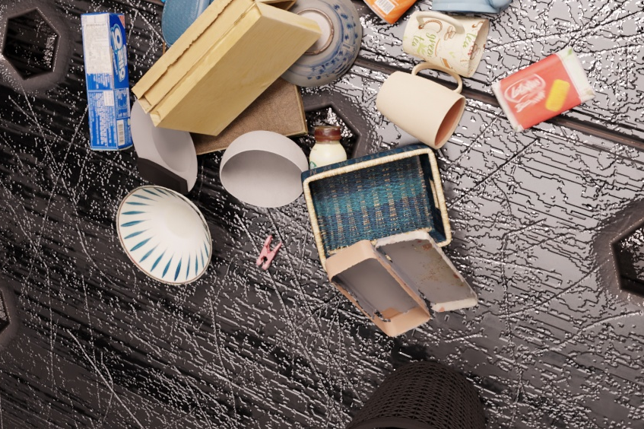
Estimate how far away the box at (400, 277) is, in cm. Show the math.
Edges: (325, 261), (477, 302)
Actual span: about 22.0 cm
Apparent span = sqrt((477 - 325)^2 + (302 - 261)^2) = 157 px
Focal length: about 700 px
Distance from the camera = focal length * actual span / apparent span = 700 * 22.0 / 157 = 98.1 cm
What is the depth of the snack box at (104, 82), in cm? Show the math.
Edges: (102, 12), (111, 150)
Actual span: about 23.0 cm
Apparent span = sqrt((111 - 102)^2 + (150 - 12)^2) = 138 px
Distance from the camera = focal length * actual span / apparent span = 700 * 23.0 / 138 = 116.7 cm
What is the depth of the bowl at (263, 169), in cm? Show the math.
Edges: (219, 169), (307, 169)
Actual span: about 13.5 cm
Apparent span = 307 - 219 = 88 px
Distance from the camera = focal length * actual span / apparent span = 700 * 13.5 / 88 = 107.4 cm
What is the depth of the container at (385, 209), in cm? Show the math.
Edges: (309, 217), (443, 190)
Actual span: about 19.5 cm
Apparent span = sqrt((443 - 309)^2 + (217 - 190)^2) = 137 px
Distance from the camera = focal length * actual span / apparent span = 700 * 19.5 / 137 = 99.6 cm
